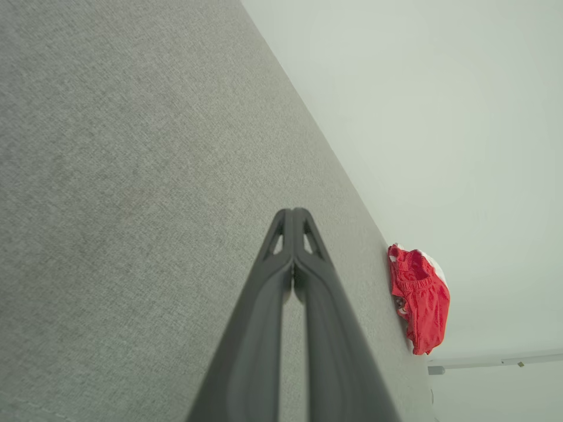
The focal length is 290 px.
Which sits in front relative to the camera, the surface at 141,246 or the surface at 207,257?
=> the surface at 141,246
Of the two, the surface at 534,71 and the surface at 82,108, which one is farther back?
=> the surface at 534,71
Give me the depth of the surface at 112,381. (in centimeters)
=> 14.8 centimetres
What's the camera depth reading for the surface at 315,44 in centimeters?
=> 50.8 centimetres
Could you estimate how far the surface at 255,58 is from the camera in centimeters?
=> 34.0 centimetres
